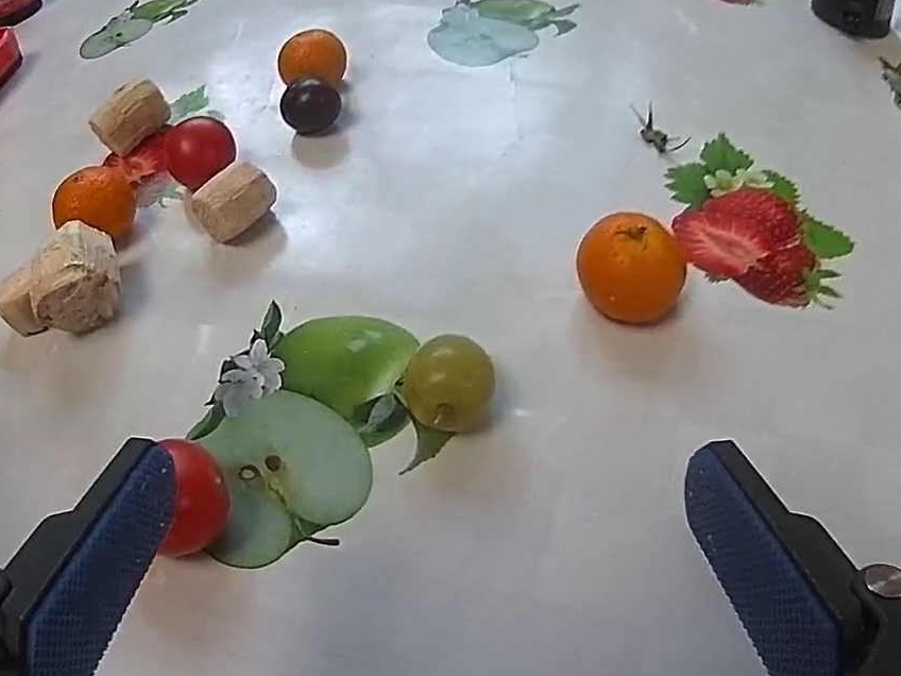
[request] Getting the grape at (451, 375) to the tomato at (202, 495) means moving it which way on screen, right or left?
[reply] Left.
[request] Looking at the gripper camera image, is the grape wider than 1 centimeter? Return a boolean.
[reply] True
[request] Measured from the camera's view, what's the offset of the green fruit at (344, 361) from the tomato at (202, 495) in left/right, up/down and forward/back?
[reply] 3.1 centimeters to the right, then 2.7 centimeters up, then 5.3 centimeters forward.
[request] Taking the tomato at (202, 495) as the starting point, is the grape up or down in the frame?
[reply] Up.
